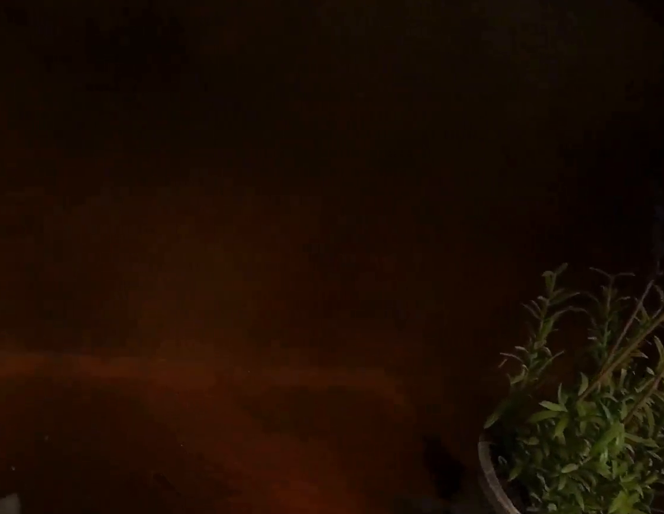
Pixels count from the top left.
Please tell me the depth of pixel (284,33) as seen from the camera. Tell me briefly.
Answer: Depth: 10.7 inches.
Check if pixel (278,430) is closer to camera than pixel (45,251).
Answer: No.
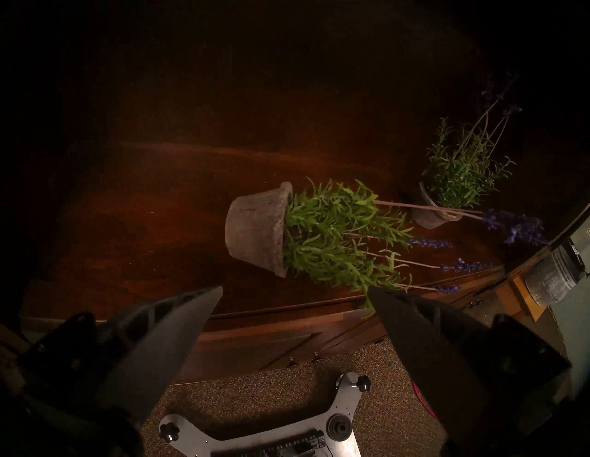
Please tell me the depth of pixel (299,250) as seen from the camera. Tell me briefly.
Answer: Depth: 8.2 inches.
Check if the tipped plant @ (318,232) is closer to camera than pixel (425,385).
Answer: No.
